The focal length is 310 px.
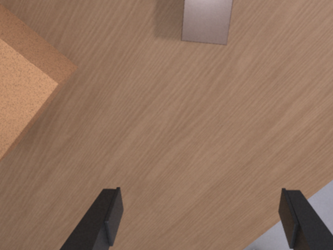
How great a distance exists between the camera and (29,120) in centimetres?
34.6

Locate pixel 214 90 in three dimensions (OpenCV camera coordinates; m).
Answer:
(0.056, -0.041, 0.366)

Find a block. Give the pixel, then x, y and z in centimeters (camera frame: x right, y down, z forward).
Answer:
[206,15], at (3.7, -10.0, 28.6)

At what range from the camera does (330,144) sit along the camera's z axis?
1.250ft

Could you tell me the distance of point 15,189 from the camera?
18.63 inches

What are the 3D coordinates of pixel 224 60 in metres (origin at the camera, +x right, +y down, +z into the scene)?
(0.066, -0.073, 0.347)

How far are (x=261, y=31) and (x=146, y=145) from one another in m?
0.199

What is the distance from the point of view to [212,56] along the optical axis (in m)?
0.347

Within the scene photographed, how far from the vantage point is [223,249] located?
0.489m

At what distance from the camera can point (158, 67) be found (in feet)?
1.182

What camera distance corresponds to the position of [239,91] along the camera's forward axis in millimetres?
363

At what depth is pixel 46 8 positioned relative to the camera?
13.55 inches
